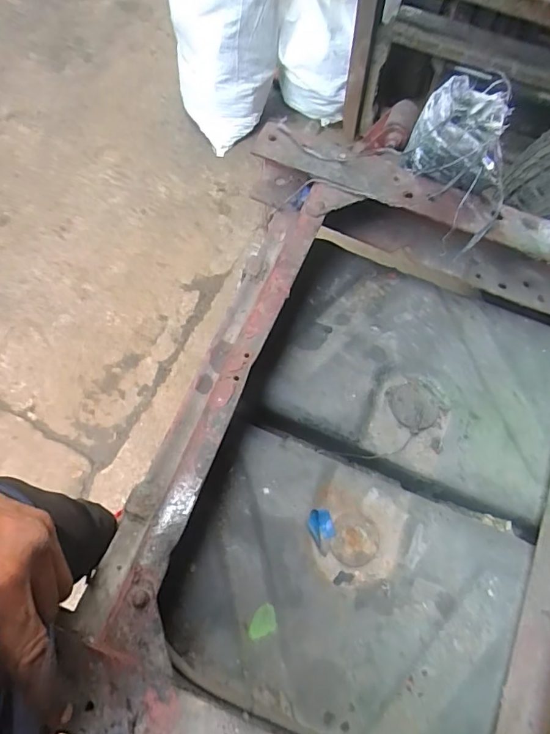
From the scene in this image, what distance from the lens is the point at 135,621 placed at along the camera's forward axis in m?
0.518

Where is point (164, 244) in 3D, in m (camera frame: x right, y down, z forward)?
(-0.343, -0.378, 1.502)

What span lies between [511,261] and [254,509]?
604 millimetres

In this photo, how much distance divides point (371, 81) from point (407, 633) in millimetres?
1565

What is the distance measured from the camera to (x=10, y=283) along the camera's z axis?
1.413m

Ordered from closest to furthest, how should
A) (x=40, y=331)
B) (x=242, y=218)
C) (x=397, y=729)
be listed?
1. (x=397, y=729)
2. (x=40, y=331)
3. (x=242, y=218)

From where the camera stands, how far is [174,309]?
1.420 m

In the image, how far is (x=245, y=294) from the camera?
0.785 meters

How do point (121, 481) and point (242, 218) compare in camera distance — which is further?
point (242, 218)

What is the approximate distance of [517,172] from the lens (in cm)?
109.7

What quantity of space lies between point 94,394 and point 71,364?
0.115m

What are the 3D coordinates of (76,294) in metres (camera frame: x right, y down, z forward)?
(-0.586, -0.213, 1.428)

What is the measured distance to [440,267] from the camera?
0.832 meters

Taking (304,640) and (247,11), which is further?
(247,11)

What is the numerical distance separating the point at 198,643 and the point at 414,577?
309mm

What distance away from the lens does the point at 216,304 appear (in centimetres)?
141.9

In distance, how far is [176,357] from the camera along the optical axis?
4.478 ft

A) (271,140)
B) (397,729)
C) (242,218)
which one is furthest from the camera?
(242,218)

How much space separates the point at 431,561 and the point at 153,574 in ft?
1.239

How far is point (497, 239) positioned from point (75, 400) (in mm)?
1078

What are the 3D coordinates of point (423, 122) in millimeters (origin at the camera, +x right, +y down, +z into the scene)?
(225, -369, 732)

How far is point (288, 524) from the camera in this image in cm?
69.2

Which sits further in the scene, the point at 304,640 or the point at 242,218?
the point at 242,218
